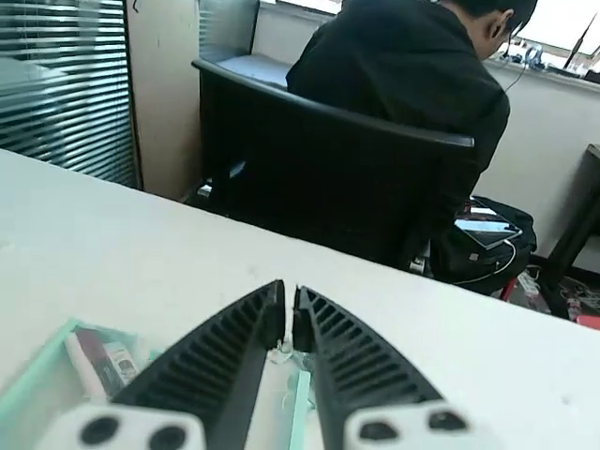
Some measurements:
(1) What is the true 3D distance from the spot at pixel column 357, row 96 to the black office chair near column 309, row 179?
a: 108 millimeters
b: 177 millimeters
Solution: b
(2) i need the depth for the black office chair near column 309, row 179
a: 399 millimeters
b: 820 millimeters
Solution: b
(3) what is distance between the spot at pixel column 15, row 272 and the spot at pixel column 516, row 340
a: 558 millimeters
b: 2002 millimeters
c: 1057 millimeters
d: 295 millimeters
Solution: a
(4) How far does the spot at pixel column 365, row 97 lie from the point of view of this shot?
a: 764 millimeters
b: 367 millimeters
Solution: a
